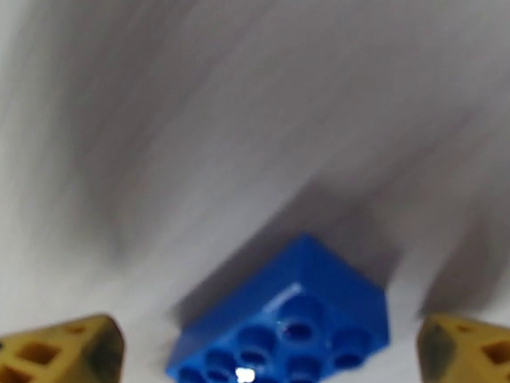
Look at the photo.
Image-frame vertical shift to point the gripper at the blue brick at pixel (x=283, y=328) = Up
